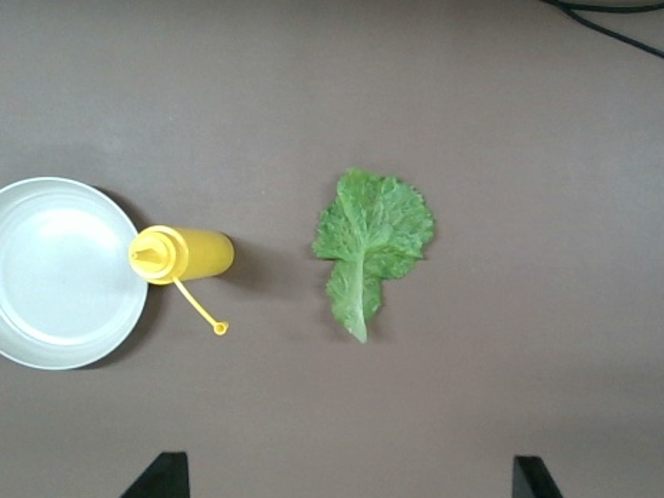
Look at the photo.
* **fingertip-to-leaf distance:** 41.6 cm
